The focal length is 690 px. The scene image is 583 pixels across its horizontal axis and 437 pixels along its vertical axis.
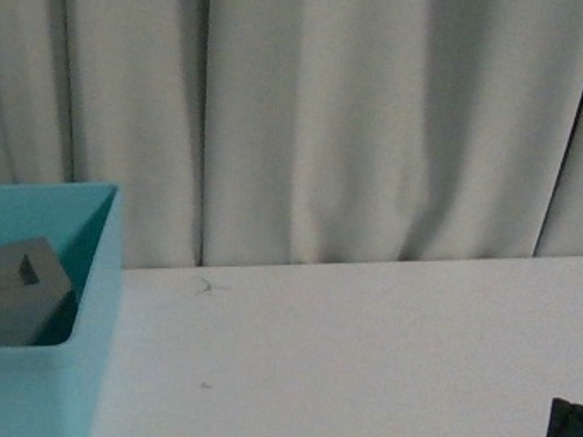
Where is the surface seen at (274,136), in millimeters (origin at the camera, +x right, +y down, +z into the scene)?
(-16, -68, 588)

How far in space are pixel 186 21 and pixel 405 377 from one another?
1.065 feet

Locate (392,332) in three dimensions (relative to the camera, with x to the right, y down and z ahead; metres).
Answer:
(0.082, 0.095, 0.574)

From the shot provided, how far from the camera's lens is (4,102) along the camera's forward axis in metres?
0.54

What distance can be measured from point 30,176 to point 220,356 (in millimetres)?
230

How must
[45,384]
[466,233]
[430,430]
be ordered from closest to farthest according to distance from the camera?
1. [45,384]
2. [430,430]
3. [466,233]

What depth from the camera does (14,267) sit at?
47.6 centimetres

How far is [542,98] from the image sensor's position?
61.0 centimetres

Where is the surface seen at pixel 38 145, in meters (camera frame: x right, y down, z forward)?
(-0.213, -0.062, 0.562)

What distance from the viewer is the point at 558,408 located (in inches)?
4.15

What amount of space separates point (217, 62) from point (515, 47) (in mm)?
237

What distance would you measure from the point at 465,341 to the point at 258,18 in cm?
30.2

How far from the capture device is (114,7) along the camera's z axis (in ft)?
1.72

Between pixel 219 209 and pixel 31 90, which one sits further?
pixel 219 209

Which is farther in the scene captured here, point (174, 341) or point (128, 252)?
point (128, 252)

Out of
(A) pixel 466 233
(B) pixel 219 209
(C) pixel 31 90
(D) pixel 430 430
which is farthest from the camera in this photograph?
(A) pixel 466 233

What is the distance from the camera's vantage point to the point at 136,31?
1.772 feet

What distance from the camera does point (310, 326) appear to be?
0.58 metres

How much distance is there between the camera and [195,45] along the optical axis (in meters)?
0.56

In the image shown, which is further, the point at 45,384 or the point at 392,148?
the point at 392,148

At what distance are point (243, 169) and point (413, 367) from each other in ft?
0.72

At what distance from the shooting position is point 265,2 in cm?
53.0

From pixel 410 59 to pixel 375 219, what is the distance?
14.8 cm
